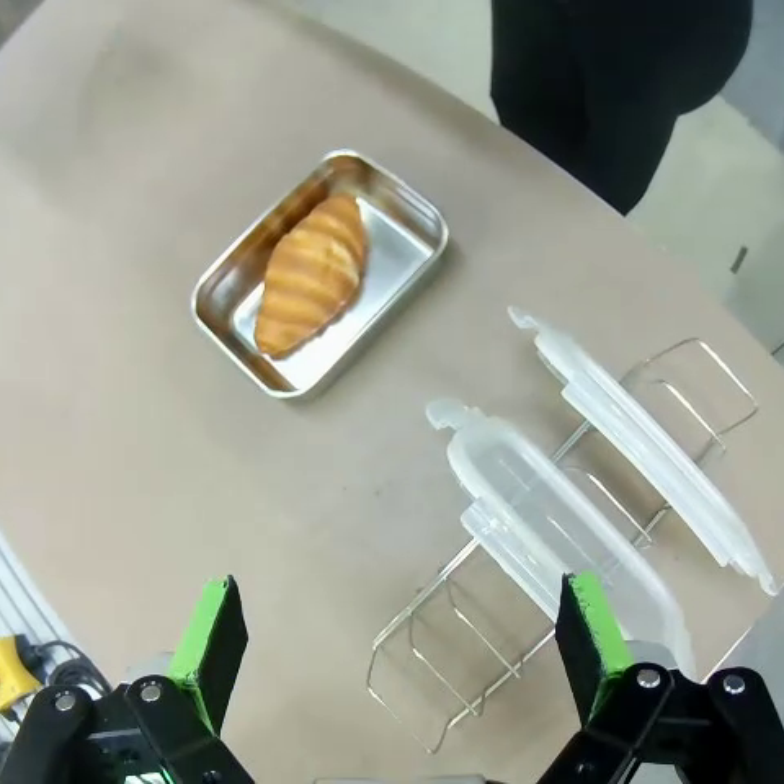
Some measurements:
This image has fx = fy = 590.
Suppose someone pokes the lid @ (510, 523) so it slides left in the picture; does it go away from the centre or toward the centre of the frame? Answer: toward the centre
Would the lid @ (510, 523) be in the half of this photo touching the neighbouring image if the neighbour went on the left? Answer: no
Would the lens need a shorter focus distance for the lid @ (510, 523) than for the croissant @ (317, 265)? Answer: yes
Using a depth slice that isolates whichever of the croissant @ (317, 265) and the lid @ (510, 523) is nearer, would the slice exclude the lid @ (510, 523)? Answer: no
